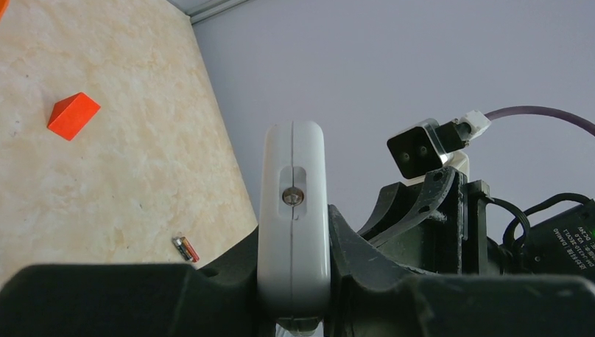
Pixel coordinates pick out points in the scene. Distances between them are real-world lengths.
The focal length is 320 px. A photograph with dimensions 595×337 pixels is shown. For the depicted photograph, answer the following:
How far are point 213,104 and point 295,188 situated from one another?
71.0cm

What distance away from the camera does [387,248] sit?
176mm

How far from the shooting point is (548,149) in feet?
2.314

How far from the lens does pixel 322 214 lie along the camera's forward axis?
0.271 ft

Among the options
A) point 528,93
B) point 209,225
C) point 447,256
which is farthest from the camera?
point 528,93

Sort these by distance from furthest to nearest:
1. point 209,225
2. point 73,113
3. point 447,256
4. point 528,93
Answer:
point 528,93, point 209,225, point 73,113, point 447,256

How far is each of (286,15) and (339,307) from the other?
81.5 cm

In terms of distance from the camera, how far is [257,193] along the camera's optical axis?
2.673 ft

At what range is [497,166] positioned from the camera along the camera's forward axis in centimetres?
72.8

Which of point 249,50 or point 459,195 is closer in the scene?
point 459,195

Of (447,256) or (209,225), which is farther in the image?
(209,225)

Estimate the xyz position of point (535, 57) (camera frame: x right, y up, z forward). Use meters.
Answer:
(0.531, 0.246, 0.692)

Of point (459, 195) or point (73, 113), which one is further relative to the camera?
point (73, 113)

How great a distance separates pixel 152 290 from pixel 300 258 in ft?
0.158

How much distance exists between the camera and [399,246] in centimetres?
18.2

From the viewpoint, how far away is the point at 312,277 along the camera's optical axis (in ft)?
0.252

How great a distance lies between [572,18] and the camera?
2.211ft

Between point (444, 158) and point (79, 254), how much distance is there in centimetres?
34.6

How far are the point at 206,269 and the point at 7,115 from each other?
32.3 centimetres

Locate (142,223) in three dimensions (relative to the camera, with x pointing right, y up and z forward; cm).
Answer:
(-19.6, -7.0, 40.4)

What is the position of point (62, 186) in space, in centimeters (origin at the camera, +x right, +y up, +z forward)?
(-23.2, -1.8, 31.6)

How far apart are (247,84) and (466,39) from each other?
53.0 centimetres

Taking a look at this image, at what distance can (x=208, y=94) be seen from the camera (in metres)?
0.742
